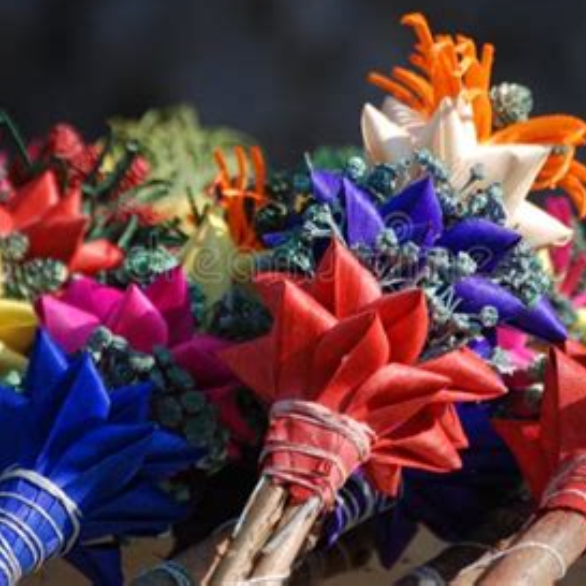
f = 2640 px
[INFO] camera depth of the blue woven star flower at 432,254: 81.3 centimetres
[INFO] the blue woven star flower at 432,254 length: 8.9 centimetres
